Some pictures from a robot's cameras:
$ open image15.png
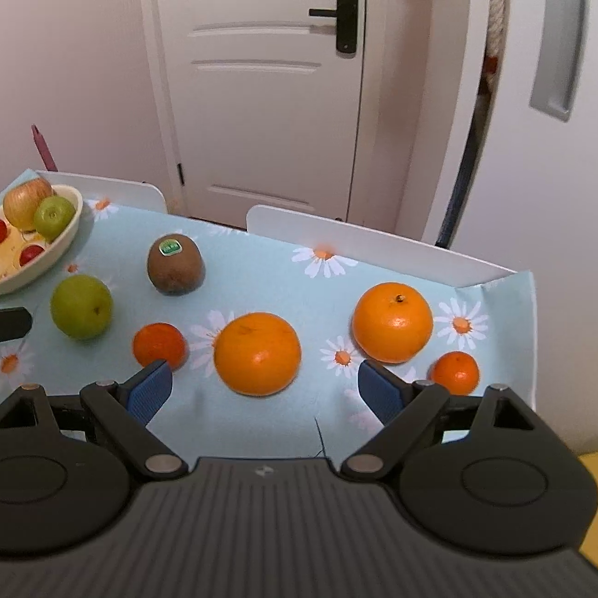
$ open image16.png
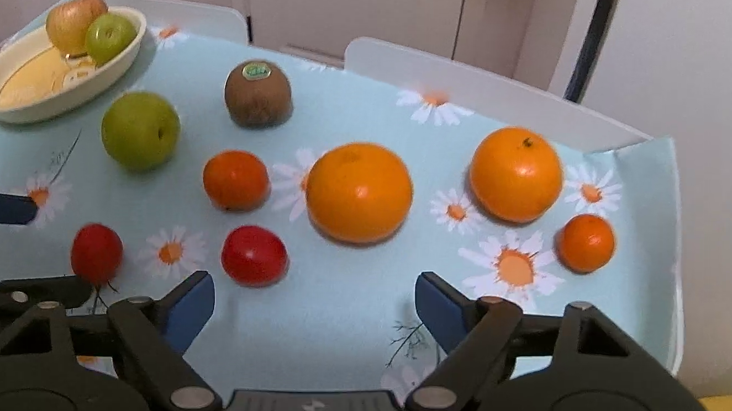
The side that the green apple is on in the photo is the left.
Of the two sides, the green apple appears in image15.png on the left.
